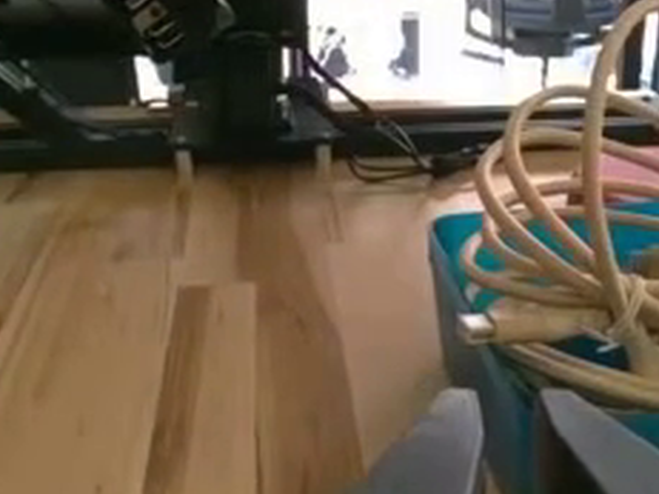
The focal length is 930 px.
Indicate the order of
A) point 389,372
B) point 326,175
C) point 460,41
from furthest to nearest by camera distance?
point 460,41 > point 326,175 > point 389,372

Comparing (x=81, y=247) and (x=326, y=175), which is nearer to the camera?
(x=81, y=247)

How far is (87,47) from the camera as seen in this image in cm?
111.0

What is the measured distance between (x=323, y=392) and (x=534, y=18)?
9.859ft

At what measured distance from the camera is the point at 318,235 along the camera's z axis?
0.613 m

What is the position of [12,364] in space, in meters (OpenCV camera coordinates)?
(-0.154, 0.058, 0.474)

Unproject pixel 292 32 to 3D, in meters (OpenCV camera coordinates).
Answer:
(-0.026, -0.164, 0.721)

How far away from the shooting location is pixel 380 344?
18.77 inches

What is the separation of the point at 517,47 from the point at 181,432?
2950 mm

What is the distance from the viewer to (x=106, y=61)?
1144 mm

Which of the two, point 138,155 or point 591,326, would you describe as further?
point 138,155

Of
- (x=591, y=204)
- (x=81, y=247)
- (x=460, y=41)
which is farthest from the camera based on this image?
(x=460, y=41)

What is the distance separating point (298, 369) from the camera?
17.96 inches

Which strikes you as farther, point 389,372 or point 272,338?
point 272,338

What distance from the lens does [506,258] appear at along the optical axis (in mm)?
374

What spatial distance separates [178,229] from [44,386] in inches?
7.59

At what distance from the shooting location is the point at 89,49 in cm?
111.2

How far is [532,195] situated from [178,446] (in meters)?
0.184

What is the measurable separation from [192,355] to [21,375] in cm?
8.1

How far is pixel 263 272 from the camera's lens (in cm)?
55.9

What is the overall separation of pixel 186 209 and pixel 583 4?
2.732 metres

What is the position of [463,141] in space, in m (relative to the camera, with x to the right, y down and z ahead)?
(0.114, -0.088, 0.766)

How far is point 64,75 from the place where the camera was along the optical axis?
3.792 ft
